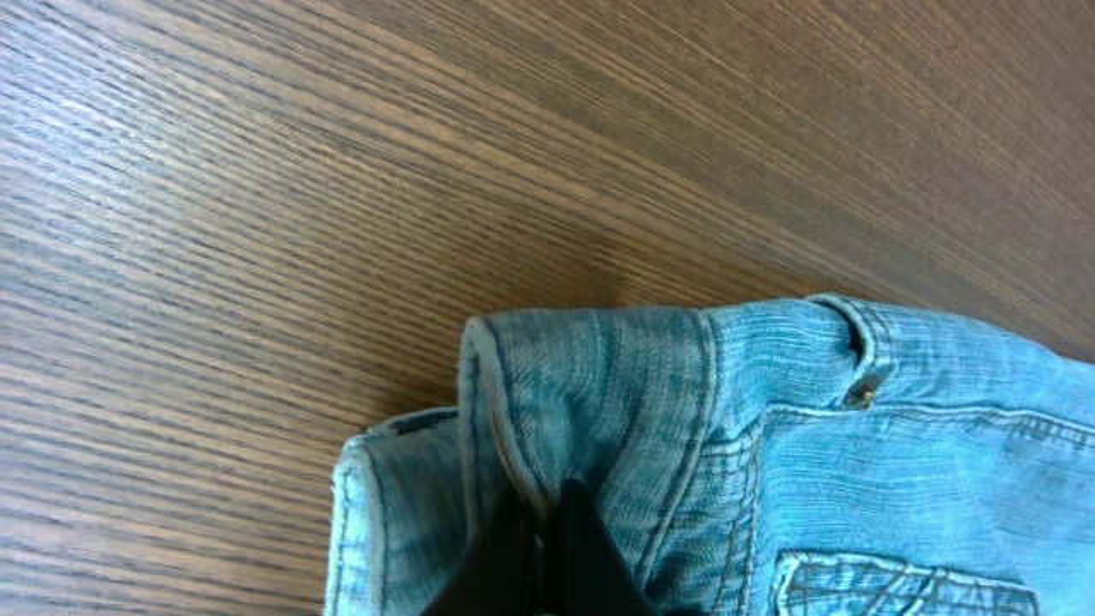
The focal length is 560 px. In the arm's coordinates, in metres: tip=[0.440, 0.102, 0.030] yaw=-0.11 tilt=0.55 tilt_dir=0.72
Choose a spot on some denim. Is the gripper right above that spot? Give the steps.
Denim: at (914, 481)
Spot straight below the gripper: (477, 438)
Offset right in the image ~ 0.143 m
Offset up in the image ~ -0.026 m
Image right, in the arm's axes = (cos(yaw), sin(yaw)) = (cos(-0.11), sin(-0.11)) = (0.994, -0.110)
Image up, in the arm's axes = (-sin(yaw), cos(yaw)) = (0.110, 0.994)
Move = offset right * image right + offset up * image up = 0.143 * (0.994, -0.110) + (-0.026) * (0.110, 0.994) = (0.139, -0.042) m
New position = tip + move = (0.440, 0.102) + (0.139, -0.042) = (0.579, 0.060) m
Length of the move = sqrt(0.139**2 + (-0.042)**2) = 0.145 m
Lined up (within 0.02 m)? 0.145 >= 0.02, so no
